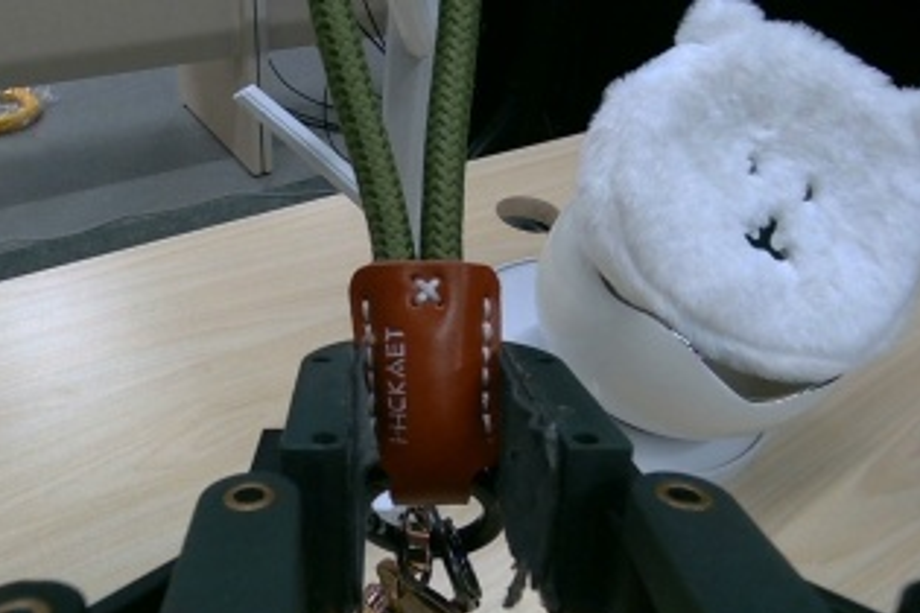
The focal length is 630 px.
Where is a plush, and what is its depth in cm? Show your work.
Position in the image: (752, 217)
Endpoints: (692, 341), (832, 43)
Size in the image = sqrt((832 - 692)**2 + (341 - 43)**2) = 329 px
Actual size ~ 12.6 cm
Depth = focal length * actual size / size in the image = 630 * 12.6 / 329 = 24.1 cm
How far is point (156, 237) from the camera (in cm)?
148.2
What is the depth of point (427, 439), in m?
0.088
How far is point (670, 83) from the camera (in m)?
0.227
